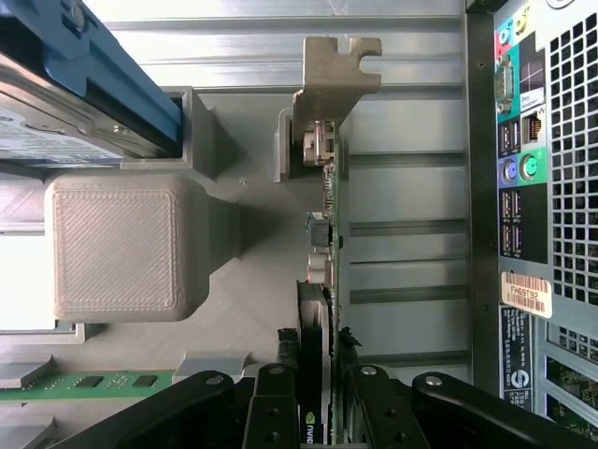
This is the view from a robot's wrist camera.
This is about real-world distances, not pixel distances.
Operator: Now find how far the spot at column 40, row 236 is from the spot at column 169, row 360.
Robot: 96 millimetres
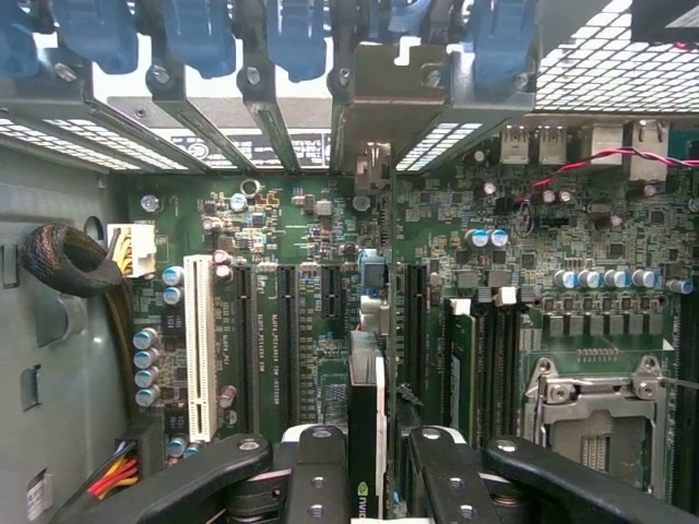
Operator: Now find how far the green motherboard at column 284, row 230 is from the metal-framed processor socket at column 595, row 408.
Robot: 179 millimetres
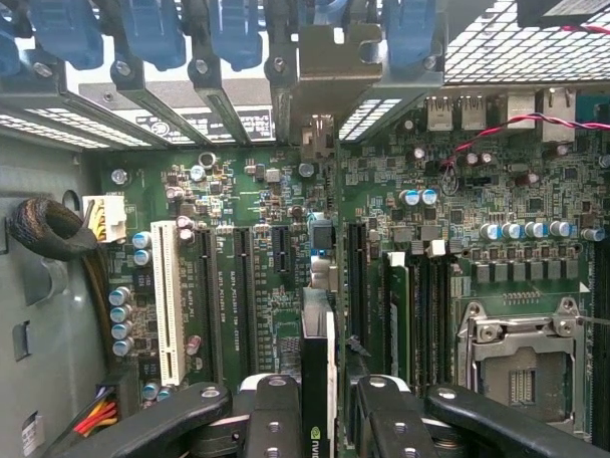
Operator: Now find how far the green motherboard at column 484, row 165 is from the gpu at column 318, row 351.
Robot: 155 millimetres
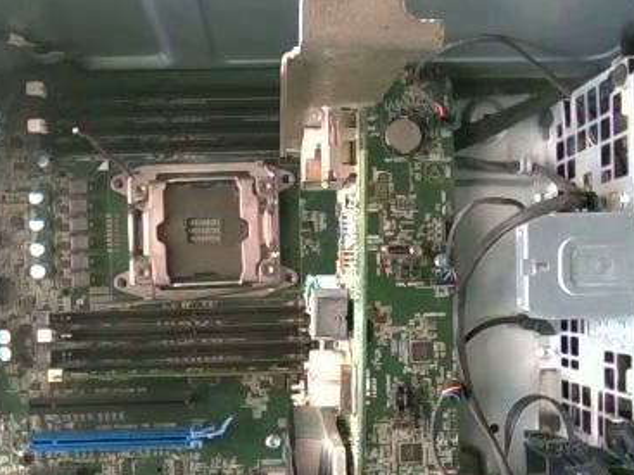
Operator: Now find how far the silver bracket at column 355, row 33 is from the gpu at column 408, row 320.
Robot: 288 millimetres
